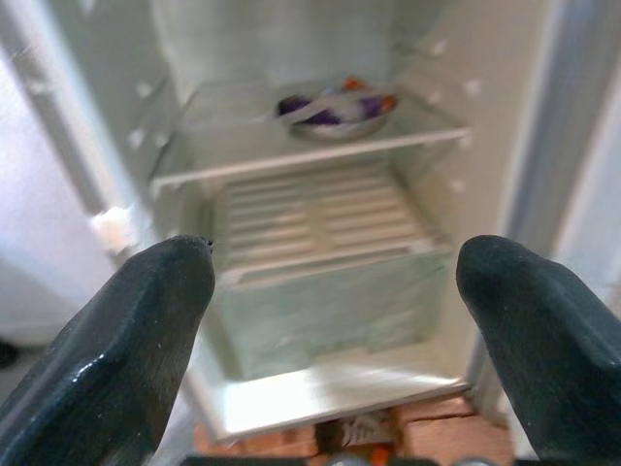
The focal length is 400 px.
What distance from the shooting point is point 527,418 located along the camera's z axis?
77 millimetres

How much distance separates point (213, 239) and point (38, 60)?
363 mm

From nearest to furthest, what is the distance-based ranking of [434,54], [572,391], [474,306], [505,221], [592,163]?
[572,391]
[474,306]
[592,163]
[505,221]
[434,54]

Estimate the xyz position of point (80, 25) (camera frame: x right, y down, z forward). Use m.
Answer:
(-0.196, -0.174, 0.334)

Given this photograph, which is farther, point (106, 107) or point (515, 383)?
point (106, 107)

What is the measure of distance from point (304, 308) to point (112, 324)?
0.557 metres

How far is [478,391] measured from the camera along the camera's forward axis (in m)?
0.615

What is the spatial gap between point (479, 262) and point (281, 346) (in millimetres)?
600

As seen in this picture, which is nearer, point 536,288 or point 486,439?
point 536,288

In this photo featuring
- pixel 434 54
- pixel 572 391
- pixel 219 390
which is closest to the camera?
pixel 572 391

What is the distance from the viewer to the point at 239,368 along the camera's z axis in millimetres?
670

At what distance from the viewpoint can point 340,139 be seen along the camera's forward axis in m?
0.472

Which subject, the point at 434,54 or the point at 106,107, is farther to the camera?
the point at 434,54

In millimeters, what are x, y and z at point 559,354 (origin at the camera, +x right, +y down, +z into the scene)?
(42, 21, 67)

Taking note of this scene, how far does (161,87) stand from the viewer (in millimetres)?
551

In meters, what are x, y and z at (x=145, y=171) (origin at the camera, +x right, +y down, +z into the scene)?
(-0.185, -0.067, 0.437)

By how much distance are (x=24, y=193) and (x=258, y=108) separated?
591 mm

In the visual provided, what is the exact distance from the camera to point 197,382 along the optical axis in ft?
1.736

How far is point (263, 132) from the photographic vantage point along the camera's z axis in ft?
1.583

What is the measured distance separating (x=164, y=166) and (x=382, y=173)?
0.407m

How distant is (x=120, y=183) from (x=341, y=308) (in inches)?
14.84

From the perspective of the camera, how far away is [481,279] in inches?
3.60

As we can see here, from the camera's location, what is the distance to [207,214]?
691 millimetres
